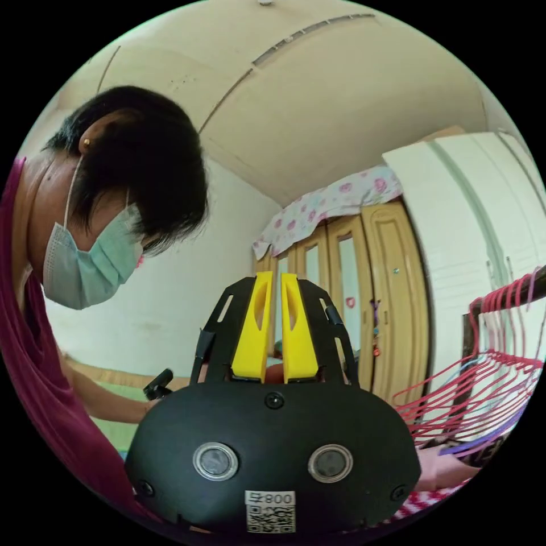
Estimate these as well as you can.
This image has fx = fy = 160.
From where this photo was taken, how far away is the spot at (180, 270)? No need to be exact. Answer: 2.0 metres
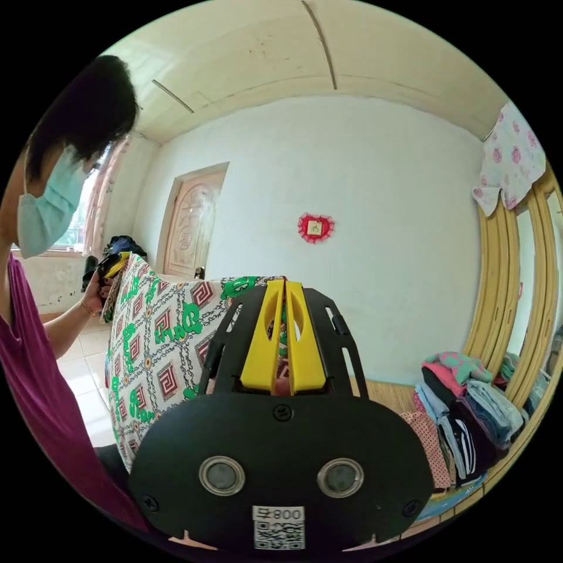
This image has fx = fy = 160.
From where this photo was taken, how far away is the spot at (181, 173)? No need to be exact. Answer: 2.4 metres
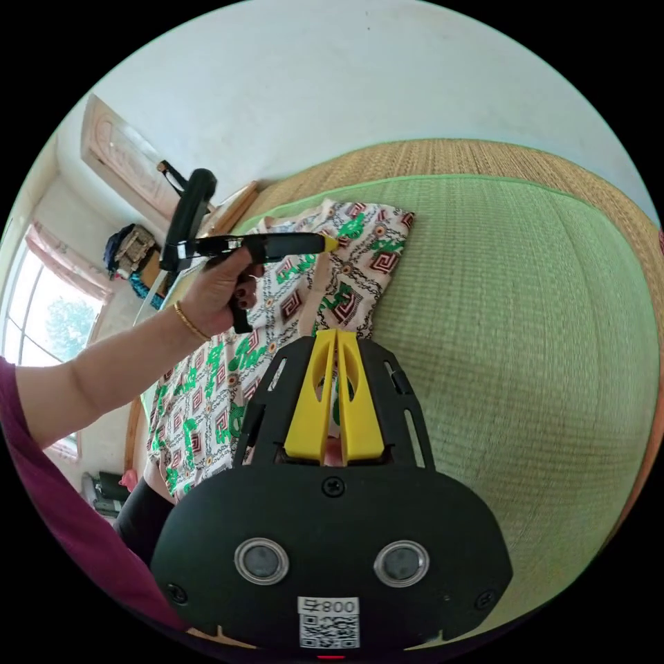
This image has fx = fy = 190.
From where this photo was taken, how far away is the spot at (261, 361)? No need to be exact. Answer: 0.3 metres
